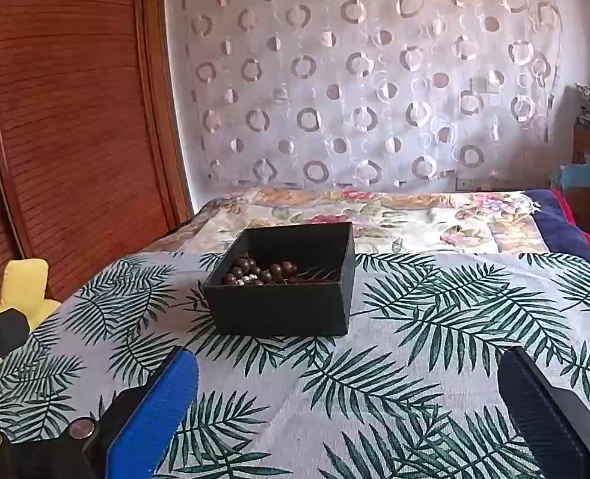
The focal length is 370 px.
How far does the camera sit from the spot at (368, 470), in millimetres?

195

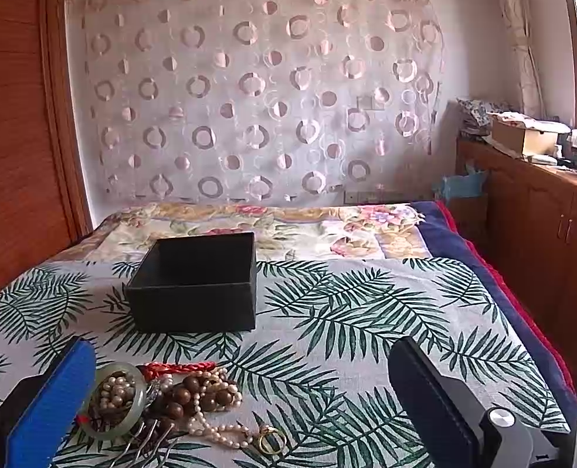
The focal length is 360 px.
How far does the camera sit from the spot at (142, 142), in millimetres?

2147

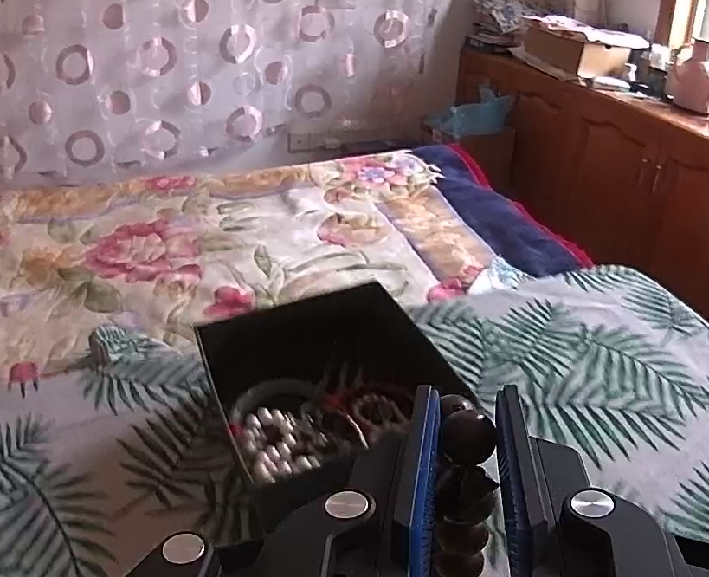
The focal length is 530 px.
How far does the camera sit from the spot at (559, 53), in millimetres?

1628

